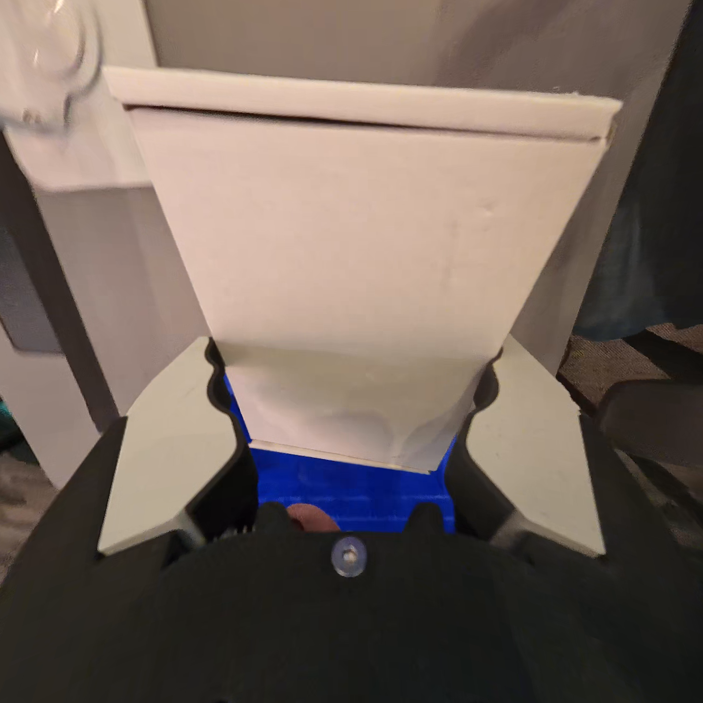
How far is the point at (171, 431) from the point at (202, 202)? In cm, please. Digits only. 6.0
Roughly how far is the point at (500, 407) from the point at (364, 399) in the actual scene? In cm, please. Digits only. 5.6
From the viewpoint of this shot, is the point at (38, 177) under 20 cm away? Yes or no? No.
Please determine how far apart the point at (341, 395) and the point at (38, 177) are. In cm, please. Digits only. 40.8
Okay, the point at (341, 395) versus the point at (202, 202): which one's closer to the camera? point at (202, 202)
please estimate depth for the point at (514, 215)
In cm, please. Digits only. 7.0
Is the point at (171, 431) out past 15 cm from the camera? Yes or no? No.
